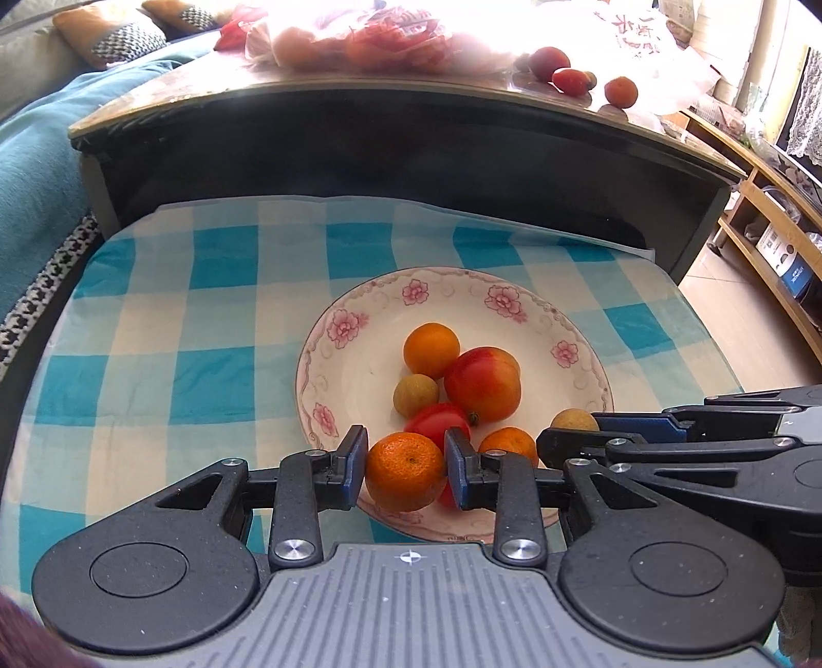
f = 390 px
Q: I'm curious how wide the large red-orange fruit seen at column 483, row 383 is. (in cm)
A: Roughly 4.2 centimeters.
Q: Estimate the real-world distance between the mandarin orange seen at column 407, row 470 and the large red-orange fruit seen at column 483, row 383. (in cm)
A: About 8.0 centimeters.
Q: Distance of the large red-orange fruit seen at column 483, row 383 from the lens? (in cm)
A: Looks like 19.9 centimeters.
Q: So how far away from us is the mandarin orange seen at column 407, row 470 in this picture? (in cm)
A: Maybe 13.5 centimeters.
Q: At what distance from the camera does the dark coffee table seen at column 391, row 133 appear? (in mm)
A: That's 254 millimeters.
